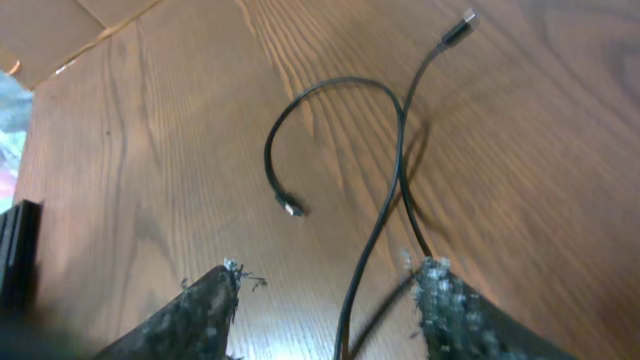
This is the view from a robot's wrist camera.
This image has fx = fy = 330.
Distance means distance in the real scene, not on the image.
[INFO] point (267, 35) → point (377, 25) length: 157 millimetres.
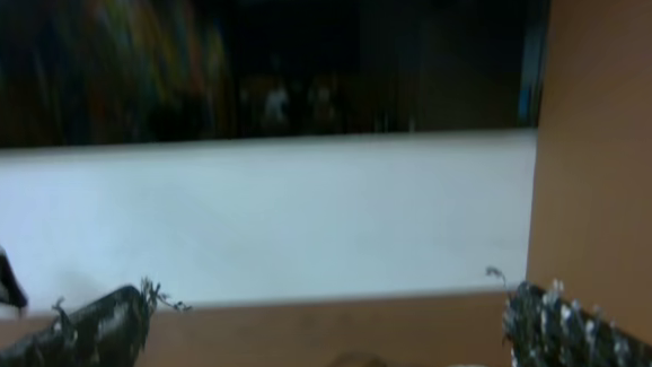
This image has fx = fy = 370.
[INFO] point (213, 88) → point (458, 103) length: 534 millimetres.
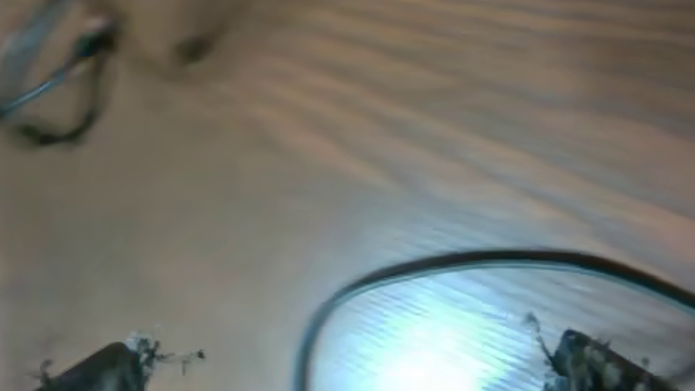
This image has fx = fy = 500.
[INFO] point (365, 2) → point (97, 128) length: 212 millimetres.
